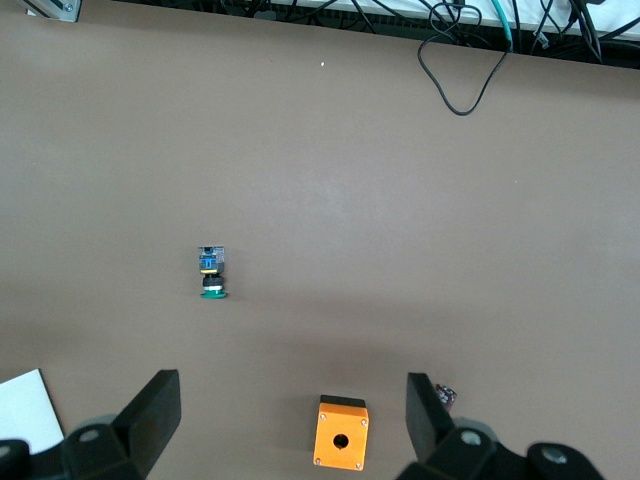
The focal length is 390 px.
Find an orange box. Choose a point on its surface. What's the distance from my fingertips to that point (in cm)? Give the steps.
Where the fingertips would meet: at (297, 382), depth ≈ 16.4 cm
Orange box: at (343, 417), depth ≈ 54.8 cm
Forward = object depth - fingertip depth = 54.8 - 16.4 = 38.4 cm
Right of the fingertips ≈ 4.1 cm
Down from the fingertips ≈ 19.1 cm
Straight-line distance = √(forward² + right² + down²) = √(38.4² + 4.1² + 19.1²) = 43.1 cm
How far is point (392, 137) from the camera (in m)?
0.602
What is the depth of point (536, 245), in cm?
59.8
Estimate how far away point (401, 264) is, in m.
0.604
